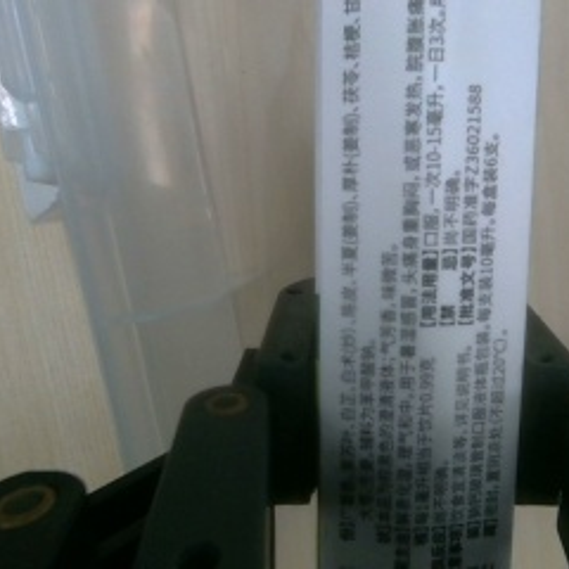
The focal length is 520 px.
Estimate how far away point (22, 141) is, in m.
0.20
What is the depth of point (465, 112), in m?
0.07
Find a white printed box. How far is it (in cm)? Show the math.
Location: (423, 238)
Edge pixels: (316, 284), (527, 284)
Size in pixels = 527 - 316 = 211 px
Real size ≈ 2.9 cm
Depth = focal length * real size / size in pixels = 520 * 2.9 / 211 = 7.1 cm
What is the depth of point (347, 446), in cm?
7.3
